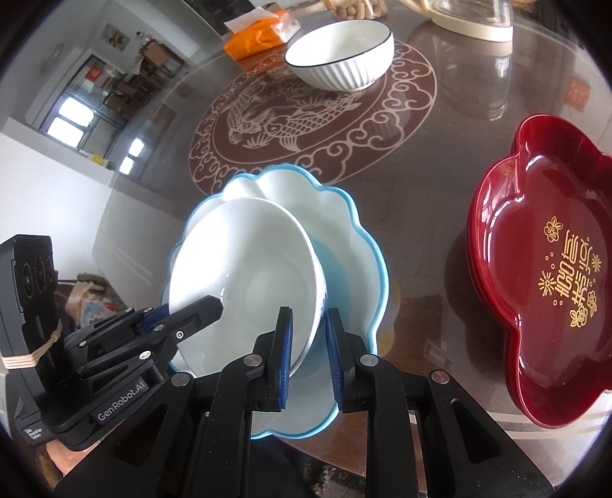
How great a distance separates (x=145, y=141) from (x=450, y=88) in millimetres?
689

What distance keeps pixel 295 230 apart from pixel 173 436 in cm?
10.4

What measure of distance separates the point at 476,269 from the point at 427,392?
0.056 meters

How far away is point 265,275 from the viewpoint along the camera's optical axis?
165 mm

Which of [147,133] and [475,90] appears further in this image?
[147,133]

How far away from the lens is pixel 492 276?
100 mm

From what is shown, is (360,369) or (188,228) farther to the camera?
(188,228)

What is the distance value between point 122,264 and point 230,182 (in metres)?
0.355

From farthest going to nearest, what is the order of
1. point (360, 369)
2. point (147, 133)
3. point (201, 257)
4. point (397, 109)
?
point (147, 133)
point (397, 109)
point (201, 257)
point (360, 369)

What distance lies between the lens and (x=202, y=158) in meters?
0.295

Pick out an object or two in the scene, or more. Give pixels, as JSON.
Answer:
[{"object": "red flower-shaped plate", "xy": [542, 276]}]

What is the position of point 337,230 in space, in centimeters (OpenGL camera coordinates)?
(1.9, 1.3, -12.7)

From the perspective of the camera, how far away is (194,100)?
40.3cm

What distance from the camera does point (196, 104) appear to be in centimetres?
38.9

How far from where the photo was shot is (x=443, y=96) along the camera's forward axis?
159mm

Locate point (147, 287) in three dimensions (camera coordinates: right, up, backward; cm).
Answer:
(-22.5, -4.8, -28.5)

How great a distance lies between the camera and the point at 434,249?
0.460 ft

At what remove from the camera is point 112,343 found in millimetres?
116
